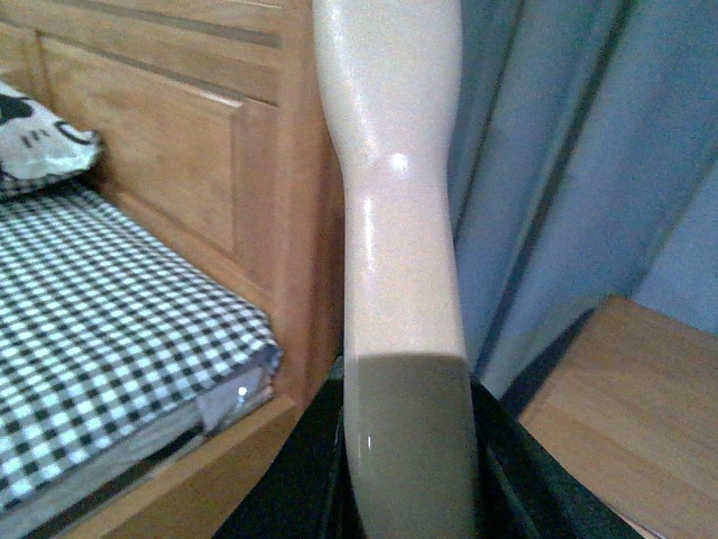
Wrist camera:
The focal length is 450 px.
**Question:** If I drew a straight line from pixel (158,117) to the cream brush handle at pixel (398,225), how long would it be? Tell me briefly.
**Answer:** The distance is about 0.616 m.

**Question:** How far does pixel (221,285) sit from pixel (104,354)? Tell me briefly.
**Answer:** It's about 0.177 m.

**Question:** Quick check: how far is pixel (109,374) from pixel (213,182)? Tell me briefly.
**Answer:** About 0.255 m apart.

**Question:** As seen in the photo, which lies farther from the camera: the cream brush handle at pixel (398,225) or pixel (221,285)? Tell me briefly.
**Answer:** I think pixel (221,285).

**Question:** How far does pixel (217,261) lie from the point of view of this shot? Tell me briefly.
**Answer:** I'd estimate 0.597 m.

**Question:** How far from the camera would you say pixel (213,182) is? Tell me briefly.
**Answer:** Estimated at 0.556 m.

